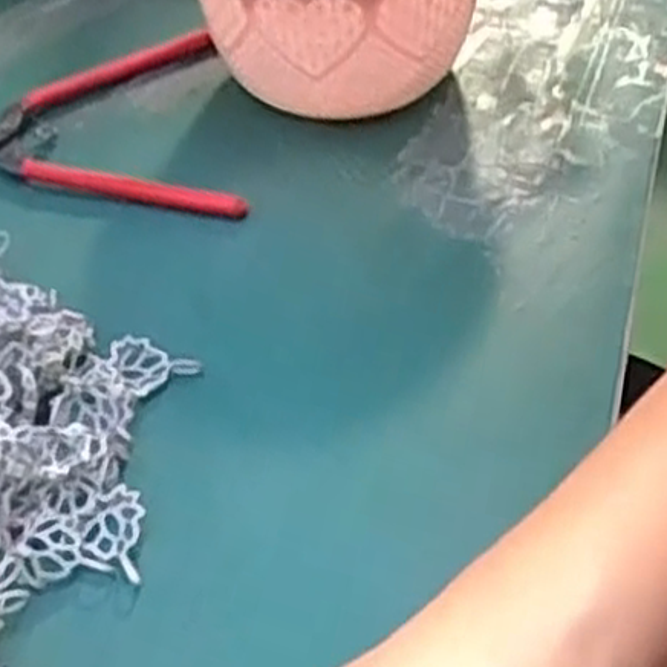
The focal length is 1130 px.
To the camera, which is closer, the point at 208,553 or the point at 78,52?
the point at 208,553

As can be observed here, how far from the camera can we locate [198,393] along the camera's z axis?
396 millimetres

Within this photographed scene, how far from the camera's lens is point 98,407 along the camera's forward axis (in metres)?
0.384

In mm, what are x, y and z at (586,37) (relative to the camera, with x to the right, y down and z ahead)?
(121, -142, 537)

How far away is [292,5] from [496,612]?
0.274 m

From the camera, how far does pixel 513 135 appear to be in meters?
0.486

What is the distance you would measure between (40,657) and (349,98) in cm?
26.0

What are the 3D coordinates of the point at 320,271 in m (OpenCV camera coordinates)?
(-0.005, -0.024, 0.431)

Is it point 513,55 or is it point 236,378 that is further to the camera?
point 513,55

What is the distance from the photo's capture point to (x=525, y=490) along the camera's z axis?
0.367 meters

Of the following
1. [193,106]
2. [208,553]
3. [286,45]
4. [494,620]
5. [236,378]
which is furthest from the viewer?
[193,106]

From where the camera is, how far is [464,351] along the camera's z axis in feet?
1.321

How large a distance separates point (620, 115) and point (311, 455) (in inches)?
8.72

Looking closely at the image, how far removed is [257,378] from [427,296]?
0.071 m

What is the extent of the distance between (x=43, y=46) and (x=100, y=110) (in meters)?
0.069

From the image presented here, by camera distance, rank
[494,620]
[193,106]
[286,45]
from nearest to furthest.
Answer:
[494,620]
[286,45]
[193,106]

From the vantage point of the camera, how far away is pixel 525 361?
40.2cm

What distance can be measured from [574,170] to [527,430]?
5.26 inches

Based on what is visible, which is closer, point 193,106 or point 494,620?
point 494,620

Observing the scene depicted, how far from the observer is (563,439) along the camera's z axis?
377 mm

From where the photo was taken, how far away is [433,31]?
0.459 meters

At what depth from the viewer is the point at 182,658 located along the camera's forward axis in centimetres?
33.1

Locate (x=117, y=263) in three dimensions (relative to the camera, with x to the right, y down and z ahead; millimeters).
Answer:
(-84, -27, 440)
